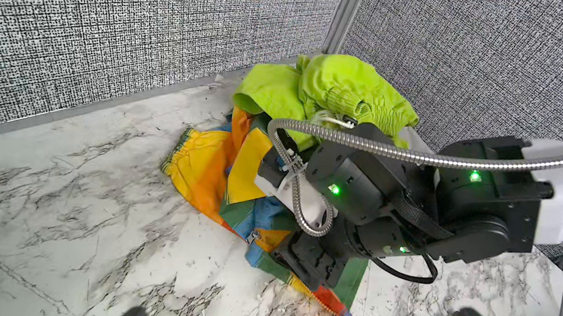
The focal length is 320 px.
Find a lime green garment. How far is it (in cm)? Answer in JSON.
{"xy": [333, 82], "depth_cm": 44.3}
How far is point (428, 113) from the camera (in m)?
0.777
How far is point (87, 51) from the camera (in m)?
0.470
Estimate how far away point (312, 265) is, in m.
0.336
